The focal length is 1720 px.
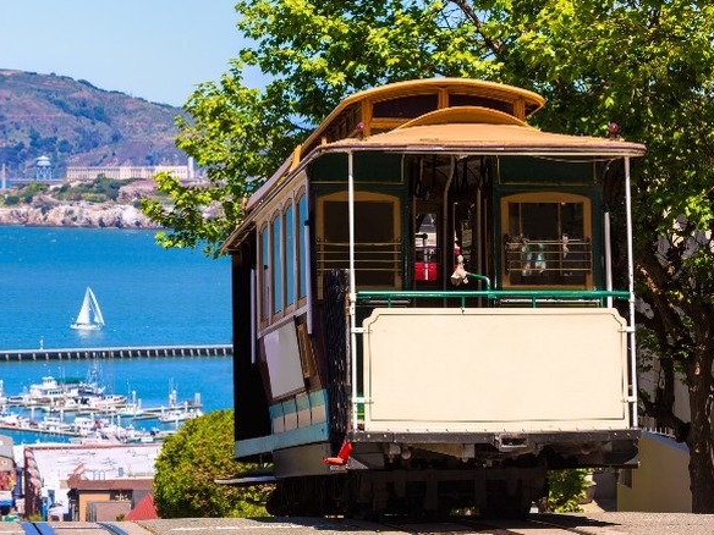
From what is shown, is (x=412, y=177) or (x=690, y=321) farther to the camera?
(x=690, y=321)

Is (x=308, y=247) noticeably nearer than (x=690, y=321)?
Yes

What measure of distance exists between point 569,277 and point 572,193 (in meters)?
0.76

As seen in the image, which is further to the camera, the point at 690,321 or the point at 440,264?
the point at 690,321

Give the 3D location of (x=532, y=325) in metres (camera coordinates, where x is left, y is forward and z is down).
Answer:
(-1.48, 14.46, 0.49)

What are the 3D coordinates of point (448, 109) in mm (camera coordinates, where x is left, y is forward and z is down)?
(-854, 16110, -1484)

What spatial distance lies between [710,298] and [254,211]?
28.5 feet

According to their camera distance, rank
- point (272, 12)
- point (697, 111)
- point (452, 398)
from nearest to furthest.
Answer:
point (452, 398)
point (697, 111)
point (272, 12)

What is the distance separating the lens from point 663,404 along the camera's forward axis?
1096 inches

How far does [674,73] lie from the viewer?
22.6 m

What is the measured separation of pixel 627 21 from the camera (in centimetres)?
2156

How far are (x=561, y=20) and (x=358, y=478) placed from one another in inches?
335

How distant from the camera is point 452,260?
52.3 feet

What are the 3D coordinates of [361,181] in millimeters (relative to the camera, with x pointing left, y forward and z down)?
(-38, 15456, -774)

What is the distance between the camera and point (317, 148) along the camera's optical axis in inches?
584

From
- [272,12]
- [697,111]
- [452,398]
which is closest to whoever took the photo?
[452,398]

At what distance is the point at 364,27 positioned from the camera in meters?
27.6

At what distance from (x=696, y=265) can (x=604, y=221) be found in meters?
11.2

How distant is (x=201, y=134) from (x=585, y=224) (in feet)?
55.2

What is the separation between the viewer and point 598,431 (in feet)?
47.6

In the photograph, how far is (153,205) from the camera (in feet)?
104

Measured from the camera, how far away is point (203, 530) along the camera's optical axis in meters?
14.3

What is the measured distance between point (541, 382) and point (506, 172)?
6.96 ft
